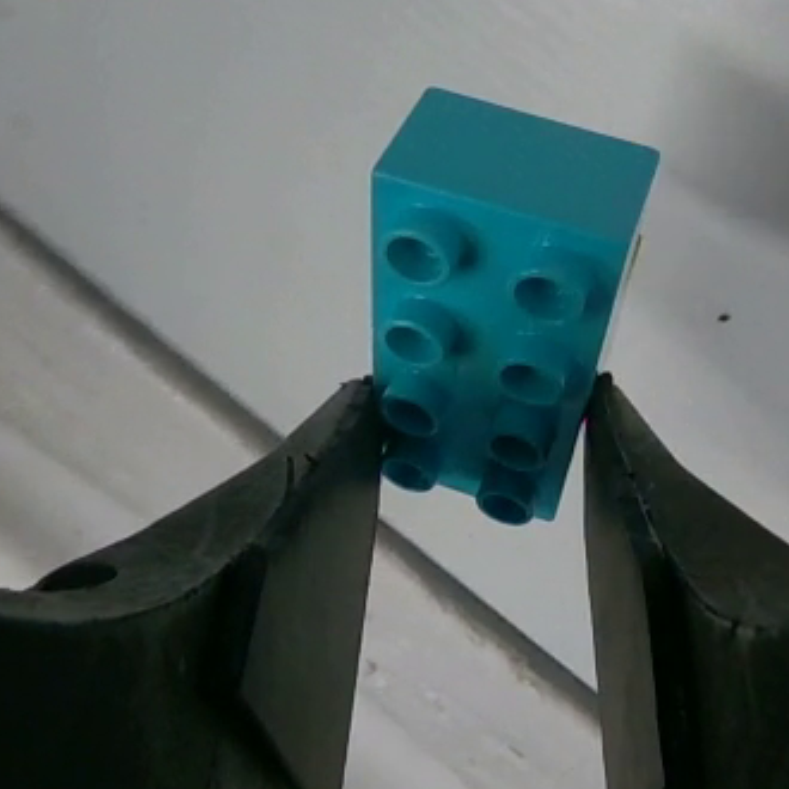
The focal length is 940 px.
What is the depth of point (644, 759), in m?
0.073
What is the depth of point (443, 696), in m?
0.366
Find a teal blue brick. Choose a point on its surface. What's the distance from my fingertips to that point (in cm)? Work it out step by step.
Where the fingertips would meet: pixel (482, 401), depth ≈ 14.9 cm
Teal blue brick: pixel (505, 211), depth ≈ 10.7 cm
Ahead = object depth - fingertip depth = 10.7 - 14.9 = -4.2 cm
Right of the fingertips ≈ 0.4 cm
Down from the fingertips ≈ -2.7 cm
Distance = √(ahead² + right² + down²) = √((-4.2)² + 0.4² + (-2.7)²) = 5.0 cm
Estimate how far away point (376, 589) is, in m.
0.348
